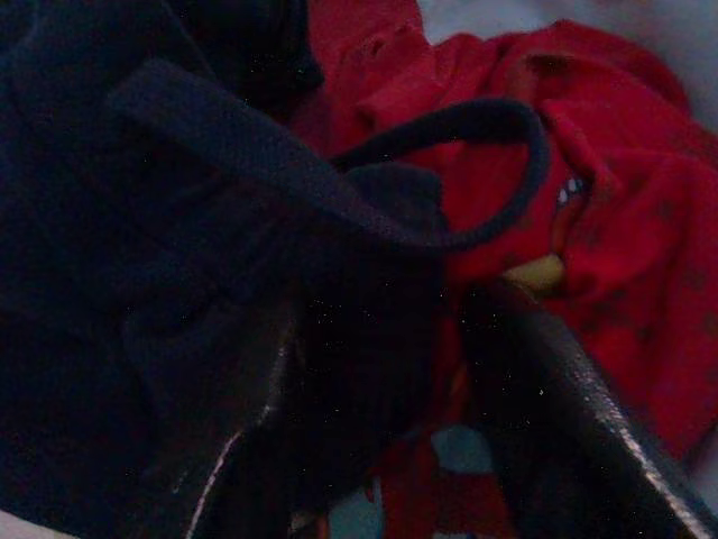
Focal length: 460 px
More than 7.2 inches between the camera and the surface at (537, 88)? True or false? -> false
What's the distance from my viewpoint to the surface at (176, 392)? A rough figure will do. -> 10 centimetres
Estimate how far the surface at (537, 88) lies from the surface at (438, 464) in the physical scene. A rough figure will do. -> 9 centimetres
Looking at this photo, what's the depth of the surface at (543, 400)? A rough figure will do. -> 6 centimetres
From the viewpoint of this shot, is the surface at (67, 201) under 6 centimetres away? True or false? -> false
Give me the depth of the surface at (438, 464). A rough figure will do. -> 10 centimetres
